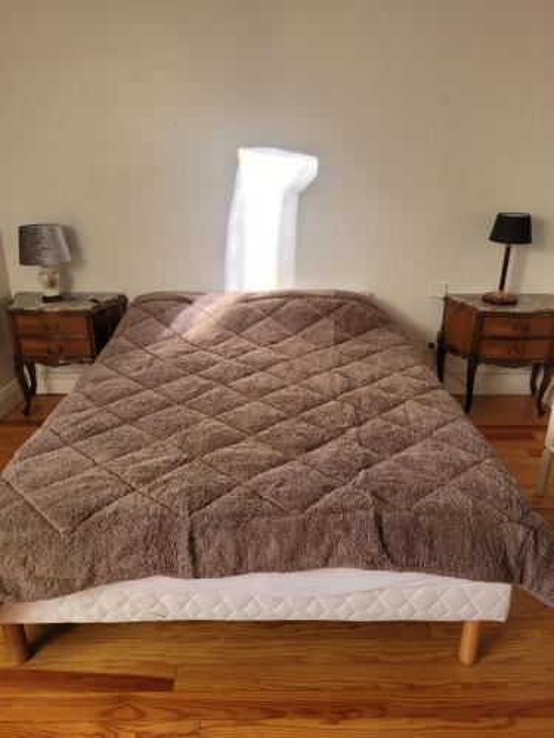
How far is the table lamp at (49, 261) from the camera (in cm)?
265.4
